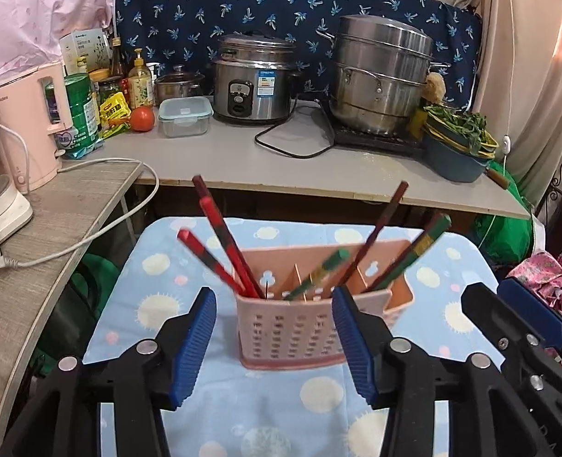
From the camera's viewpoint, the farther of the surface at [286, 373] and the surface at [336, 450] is the surface at [286, 373].
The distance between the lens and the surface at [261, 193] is 61.9cm.
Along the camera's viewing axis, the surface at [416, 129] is 76.2cm out.
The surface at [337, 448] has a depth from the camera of 23.5cm.
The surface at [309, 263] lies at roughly 28.6cm from the camera.
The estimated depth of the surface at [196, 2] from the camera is 74.4cm.
